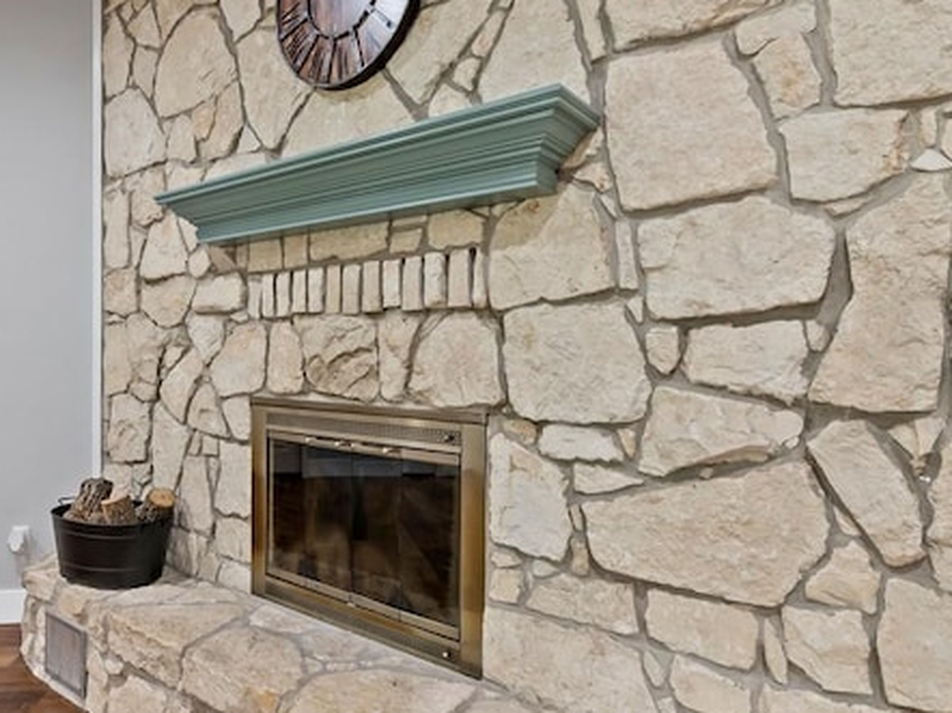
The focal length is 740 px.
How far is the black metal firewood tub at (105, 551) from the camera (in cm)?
231.3
